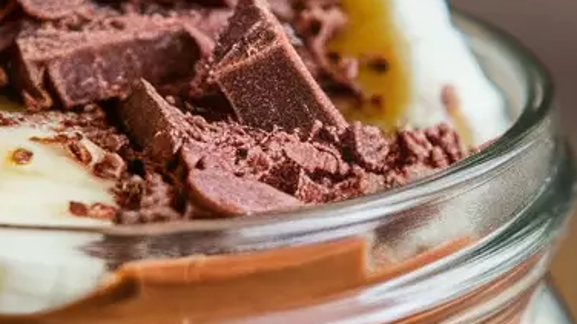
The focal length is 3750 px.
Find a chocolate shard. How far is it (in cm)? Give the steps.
Position in the image: (111, 57)
Opposite edges: (20, 74), (214, 36)
Size in the image = sqrt((214 - 20)^2 + (74 - 36)^2) = 198 px
Actual size ≈ 1.5 cm
Depth = focal length * actual size / size in the image = 3750 * 1.5 / 198 = 28.4 cm
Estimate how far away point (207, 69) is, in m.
0.282
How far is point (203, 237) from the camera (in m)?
0.263
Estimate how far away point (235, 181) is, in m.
0.269
